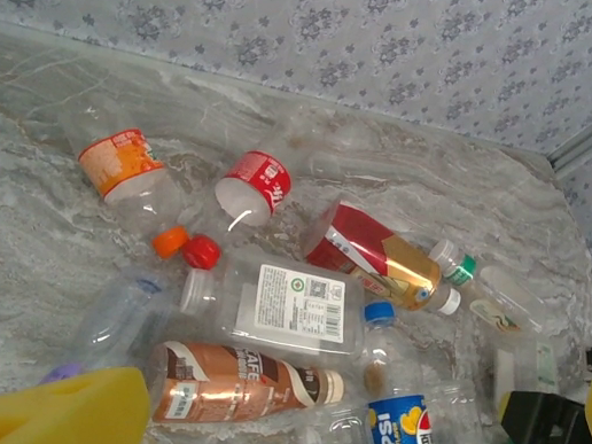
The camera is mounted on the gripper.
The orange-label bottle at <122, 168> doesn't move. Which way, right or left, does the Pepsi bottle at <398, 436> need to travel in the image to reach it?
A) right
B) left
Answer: B
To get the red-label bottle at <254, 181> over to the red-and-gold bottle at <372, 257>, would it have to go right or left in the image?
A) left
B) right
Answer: B
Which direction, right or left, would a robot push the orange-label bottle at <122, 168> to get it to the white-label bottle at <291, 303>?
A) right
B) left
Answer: A
